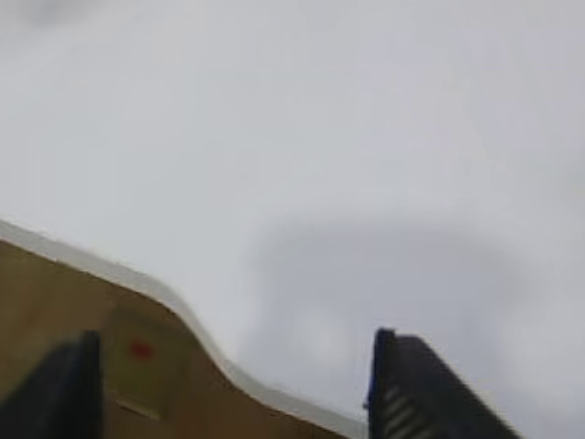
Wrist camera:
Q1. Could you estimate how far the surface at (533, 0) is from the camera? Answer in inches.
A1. About 18.0 in

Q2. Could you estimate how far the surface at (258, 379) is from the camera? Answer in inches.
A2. About 13.4 in

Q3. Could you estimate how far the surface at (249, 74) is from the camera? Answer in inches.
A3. About 16.5 in

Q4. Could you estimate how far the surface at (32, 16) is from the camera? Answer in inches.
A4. About 17.0 in

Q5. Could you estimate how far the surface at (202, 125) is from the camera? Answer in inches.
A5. About 15.8 in

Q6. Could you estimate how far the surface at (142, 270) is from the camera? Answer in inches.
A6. About 14.1 in

